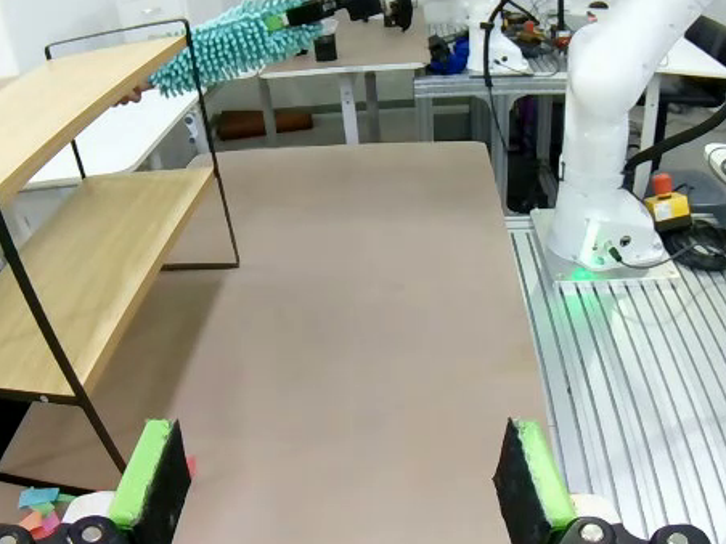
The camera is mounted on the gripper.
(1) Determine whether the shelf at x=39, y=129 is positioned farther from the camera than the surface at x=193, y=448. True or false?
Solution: false
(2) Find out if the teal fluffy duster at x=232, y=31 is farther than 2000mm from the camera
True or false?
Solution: false
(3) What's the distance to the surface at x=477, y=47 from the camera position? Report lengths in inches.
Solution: around 75.9in
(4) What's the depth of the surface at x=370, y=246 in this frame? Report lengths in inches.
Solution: around 33.3in
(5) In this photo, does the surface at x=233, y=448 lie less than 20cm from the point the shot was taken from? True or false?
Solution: false
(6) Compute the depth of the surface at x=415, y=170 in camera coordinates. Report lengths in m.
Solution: around 1.029m
